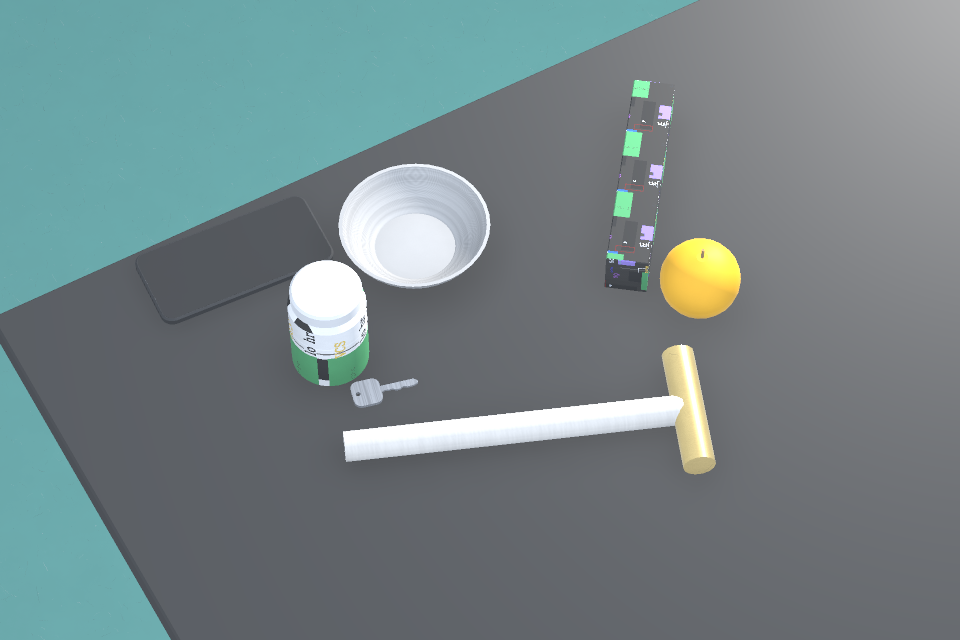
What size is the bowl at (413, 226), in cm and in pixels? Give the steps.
Actual size ≈ 12.8 cm
Endpoints: (339, 226), (489, 226)
Size in pixels = 489 - 339 = 150 px
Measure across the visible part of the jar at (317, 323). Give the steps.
Actual size ≈ 6.3 cm
Endpoints: (289, 325), (366, 320)
Size in pixels = √((366 - 289)² + (325 - 320)²) = 77 px
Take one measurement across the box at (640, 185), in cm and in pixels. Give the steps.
Actual size ≈ 3.8 cm
Endpoints: (618, 182), (661, 188)
Size in pixels = √((661 - 618)² + (188 - 182)²) = 43 px
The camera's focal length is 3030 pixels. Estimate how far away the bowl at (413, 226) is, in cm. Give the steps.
Distance from the camera = focal length × actual size / size in pixels = 3030 × 12.8 / 150 = 258.6 cm
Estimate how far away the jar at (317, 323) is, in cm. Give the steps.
Distance from the camera = focal length × actual size / size in pixels = 3030 × 6.3 / 77 = 247.9 cm
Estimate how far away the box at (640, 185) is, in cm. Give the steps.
Distance from the camera = focal length × actual size / size in pixels = 3030 × 3.8 / 43 = 267.8 cm
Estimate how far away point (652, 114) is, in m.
2.629
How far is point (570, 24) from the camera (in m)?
3.882
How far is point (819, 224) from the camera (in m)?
2.615
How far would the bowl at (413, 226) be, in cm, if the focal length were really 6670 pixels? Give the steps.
Distance from the camera = focal length × actual size / size in pixels = 6670 × 12.8 / 150 = 569.2 cm
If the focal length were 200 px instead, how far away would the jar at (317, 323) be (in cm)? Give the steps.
Distance from the camera = focal length × actual size / size in pixels = 200 × 6.3 / 77 = 16.4 cm
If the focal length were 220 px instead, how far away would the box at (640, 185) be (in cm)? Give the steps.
Distance from the camera = focal length × actual size / size in pixels = 220 × 3.8 / 43 = 19.4 cm
